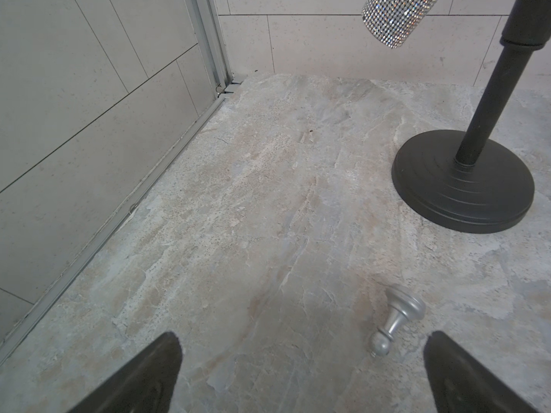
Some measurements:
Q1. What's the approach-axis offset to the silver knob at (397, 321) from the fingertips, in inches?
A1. Approximately 1.6 inches.

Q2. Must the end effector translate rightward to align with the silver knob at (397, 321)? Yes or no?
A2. Yes

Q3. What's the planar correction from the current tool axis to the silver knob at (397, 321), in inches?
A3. Right by 2.2 inches, down by 1.7 inches.

